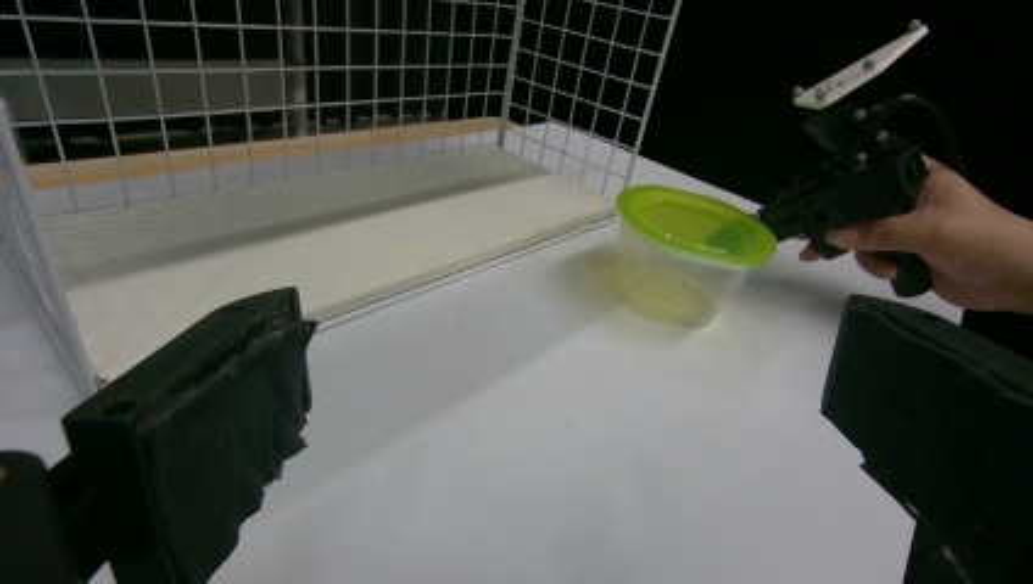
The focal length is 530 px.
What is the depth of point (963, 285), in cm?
34.7
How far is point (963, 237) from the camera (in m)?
0.323
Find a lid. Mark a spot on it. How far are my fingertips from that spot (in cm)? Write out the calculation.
Where the fingertips would meet: pixel (561, 327), depth ≈ 11.4 cm
Lid: pixel (698, 225), depth ≈ 39.1 cm
Forward = object depth - fingertip depth = 39.1 - 11.4 = 27.7 cm
Right of the fingertips ≈ 12.5 cm
Down from the fingertips ≈ -5.8 cm
Distance = sqrt(forward^2 + right^2 + down^2) = sqrt(27.7^2 + 12.5^2 + (-5.8)^2) = 30.9 cm
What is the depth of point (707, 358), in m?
0.326
